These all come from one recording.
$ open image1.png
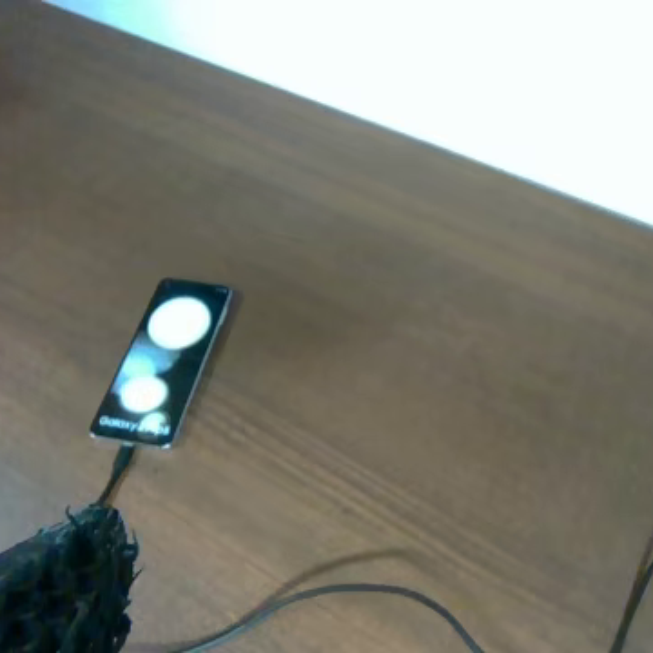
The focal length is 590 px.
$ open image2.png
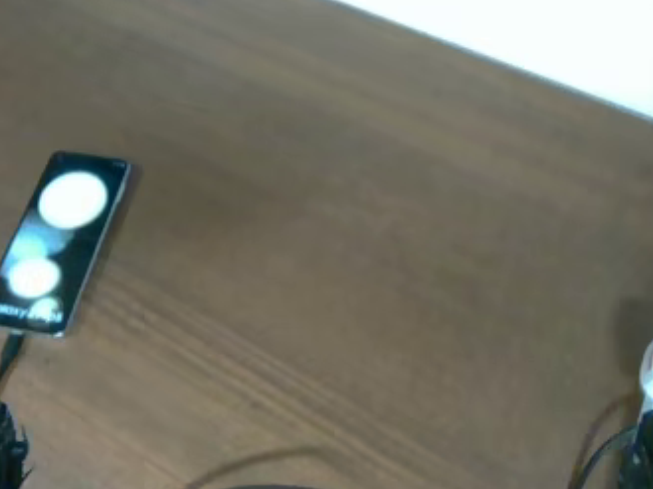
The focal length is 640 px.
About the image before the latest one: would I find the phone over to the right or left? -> Left.
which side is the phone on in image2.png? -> Left.
